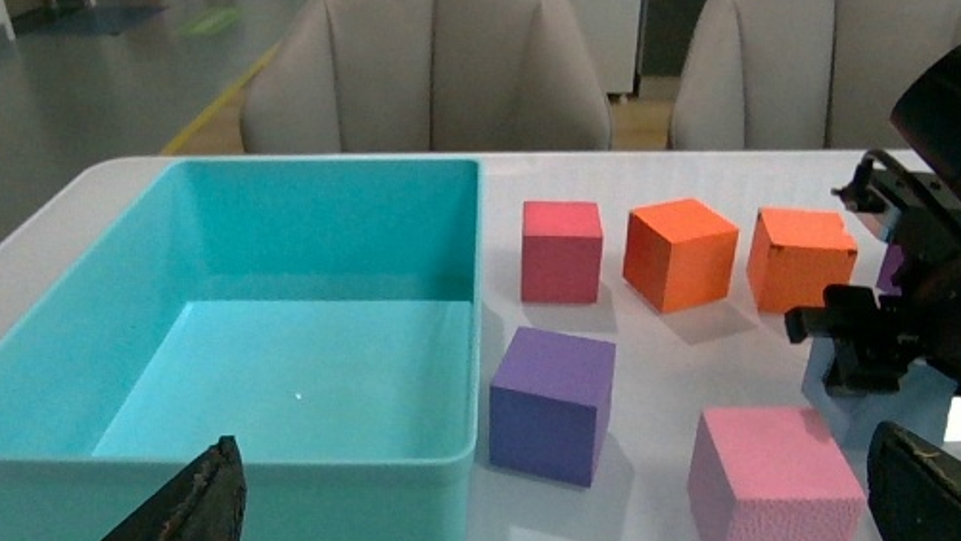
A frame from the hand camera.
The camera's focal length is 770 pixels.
In the pointing direction, the distance still to close between the jaws and the steel-blue block at (841,407) is 25.3 cm.
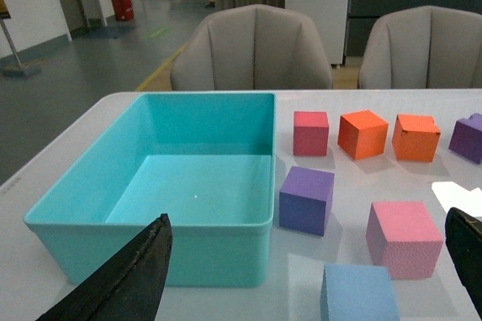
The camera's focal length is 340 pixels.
In the pointing direction, the distance still to close between the jaws and the paler blue block at (359,300) is 10.1 cm.
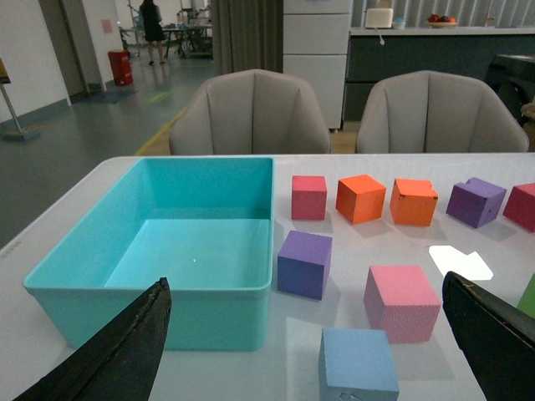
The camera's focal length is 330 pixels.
In the pointing direction, the distance still to close between the jaws and the paler dented block at (359,364) is 10.0 cm.
